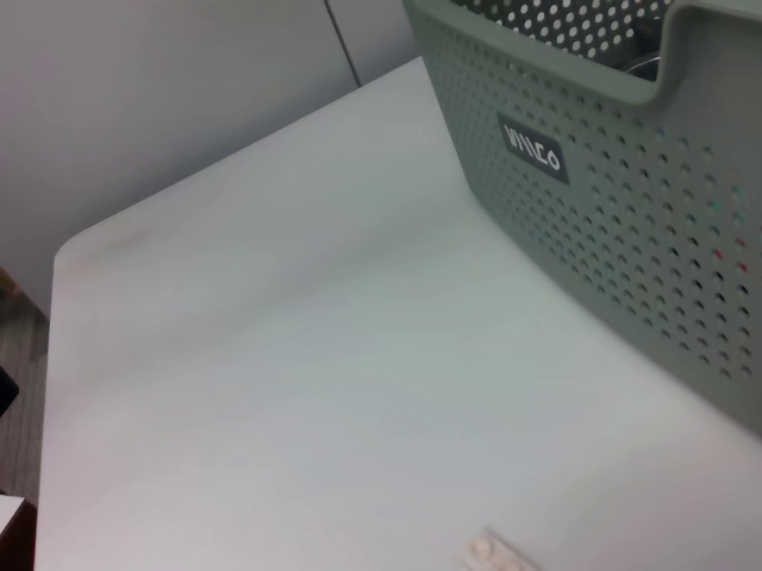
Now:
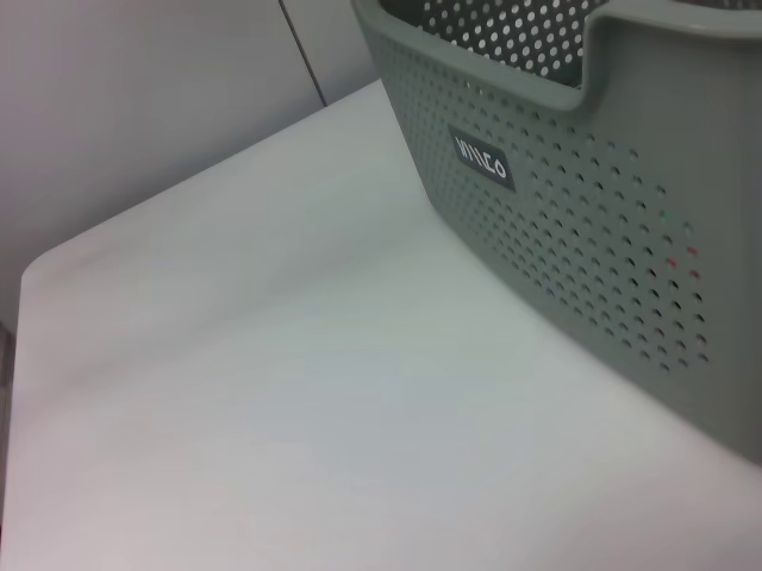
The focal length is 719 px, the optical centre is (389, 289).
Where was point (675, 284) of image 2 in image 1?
[744, 289]
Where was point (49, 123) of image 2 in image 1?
[83, 101]
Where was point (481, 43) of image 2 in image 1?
[527, 23]
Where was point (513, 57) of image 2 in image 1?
[560, 38]
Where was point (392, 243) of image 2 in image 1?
[430, 231]
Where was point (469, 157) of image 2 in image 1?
[519, 147]
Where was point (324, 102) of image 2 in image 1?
[358, 82]
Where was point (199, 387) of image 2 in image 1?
[234, 375]
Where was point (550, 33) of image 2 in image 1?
[599, 13]
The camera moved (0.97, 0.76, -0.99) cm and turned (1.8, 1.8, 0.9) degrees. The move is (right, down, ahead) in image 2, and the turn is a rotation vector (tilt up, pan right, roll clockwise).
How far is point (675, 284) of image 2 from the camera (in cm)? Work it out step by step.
Same point in image 1: (744, 289)
Lens distortion: small
Without the rotation = (744, 289) rotated by (-1.8, -1.8, -0.9) degrees = (717, 306)
Disparity in x = 717 - 675 = 42 px
Pixels from centre = 717 - 389 = 328 px
Depth = (focal length * move right - pixels from centre * move ahead) / disparity = (719 * 0.97 - 328 * (-0.99)) / 42 = (697.43 - (-324.72)) / 42 = 1022.15 / 42 = 24.3 cm
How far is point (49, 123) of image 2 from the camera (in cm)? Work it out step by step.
Same point in image 1: (83, 101)
Lens distortion: small
Without the rotation = (83, 101) rotated by (-1.8, -1.8, -0.9) degrees = (56, 128)
Disparity in x = 56 - 49 = 7 px, too small to triangulate
Estimated depth ~ 64.6 cm
